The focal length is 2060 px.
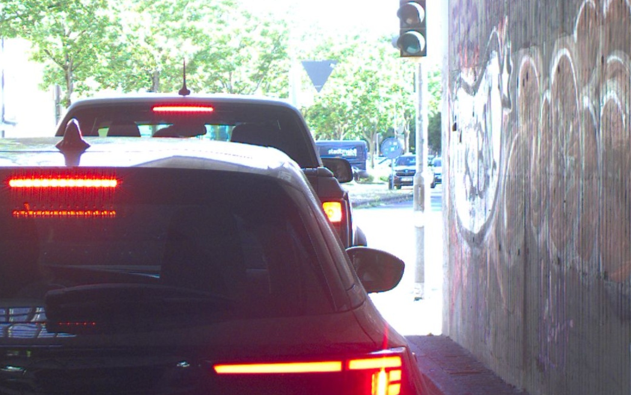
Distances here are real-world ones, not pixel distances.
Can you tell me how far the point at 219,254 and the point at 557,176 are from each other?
697cm

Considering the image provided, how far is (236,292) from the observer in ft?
14.8

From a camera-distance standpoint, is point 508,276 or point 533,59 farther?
point 508,276

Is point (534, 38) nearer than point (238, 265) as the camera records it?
No

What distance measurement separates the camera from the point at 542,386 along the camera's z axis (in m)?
11.9

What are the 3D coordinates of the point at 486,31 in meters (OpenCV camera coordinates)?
(1.19, -1.16, 14.43)

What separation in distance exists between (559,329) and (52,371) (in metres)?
7.44

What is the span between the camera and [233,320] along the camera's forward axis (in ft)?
14.7

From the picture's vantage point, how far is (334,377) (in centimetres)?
442

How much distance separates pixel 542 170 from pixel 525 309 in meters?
1.03

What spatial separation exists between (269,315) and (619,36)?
5497 millimetres

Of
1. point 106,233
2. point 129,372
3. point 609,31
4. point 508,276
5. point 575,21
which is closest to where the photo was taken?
point 129,372

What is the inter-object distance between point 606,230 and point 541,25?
2.23 meters

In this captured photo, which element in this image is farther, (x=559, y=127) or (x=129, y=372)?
(x=559, y=127)

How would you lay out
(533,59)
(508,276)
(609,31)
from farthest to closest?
1. (508,276)
2. (533,59)
3. (609,31)

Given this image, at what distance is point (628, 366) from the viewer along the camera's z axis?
31.0 ft

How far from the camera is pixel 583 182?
10.7 meters

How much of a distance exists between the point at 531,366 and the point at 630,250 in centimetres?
292

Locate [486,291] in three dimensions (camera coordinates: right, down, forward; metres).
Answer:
(1.18, 0.64, 14.32)

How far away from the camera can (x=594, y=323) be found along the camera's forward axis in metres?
10.4

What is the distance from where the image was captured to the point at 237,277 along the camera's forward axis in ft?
15.0

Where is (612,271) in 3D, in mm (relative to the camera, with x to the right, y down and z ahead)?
(1415, 351, 9880)

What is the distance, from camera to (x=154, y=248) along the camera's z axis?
4796 millimetres
